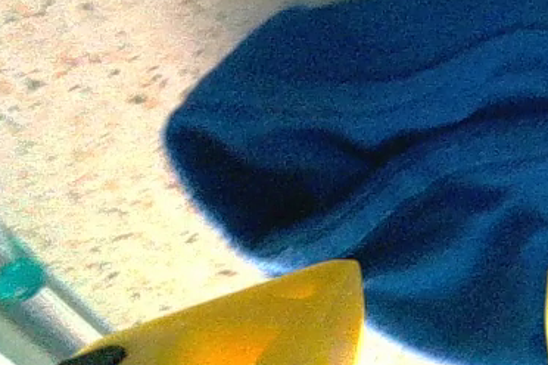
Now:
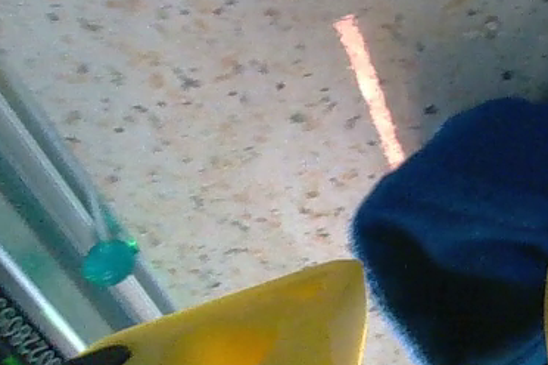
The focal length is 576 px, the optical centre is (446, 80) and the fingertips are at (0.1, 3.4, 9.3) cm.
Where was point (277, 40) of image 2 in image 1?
[99, 31]
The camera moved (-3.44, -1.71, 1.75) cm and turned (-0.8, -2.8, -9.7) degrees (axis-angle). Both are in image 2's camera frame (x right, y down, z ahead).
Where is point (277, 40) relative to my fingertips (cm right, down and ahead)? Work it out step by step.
In image 1: (99, 31)
Lens distortion: small
With the camera's turn undone = (99, 31) rotated by (0.8, 2.8, 9.7) degrees = (149, -30)
Parallax in x = 149 - 277 = -128 px
Pixels from centre = 149 - 446 = -297 px
Depth = (focal length * move right - pixels from centre * move ahead) / parallax = (576 * (-3.44) - (-297) * 1.75) / (-128) = (-1981.44 - (-519.75)) / (-128) = -1461.69 / (-128) = 11.4 cm
Right of the camera = (x - centre x) * depth / focal length = (277 - 446) * 11.4 / 576 = -3.3 cm
Down from the camera = (y - centre y) * depth / focal length = (40 - 80) * 11.4 / 576 = -0.8 cm
From the fingertips = (right, down, depth) - fingertips = (-3.3, -0.8, 11.4) - (0.1, 3.4, 9.3) = (-3.4, -4.2, 2.1) cm
Between the fingers? no
